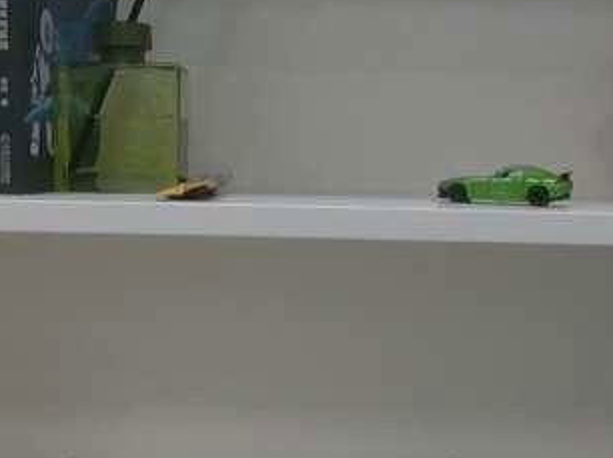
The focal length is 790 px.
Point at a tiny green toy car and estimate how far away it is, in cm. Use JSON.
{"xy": [515, 185], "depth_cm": 49.3}
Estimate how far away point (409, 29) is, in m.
0.653
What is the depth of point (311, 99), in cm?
66.5
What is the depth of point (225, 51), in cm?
66.0
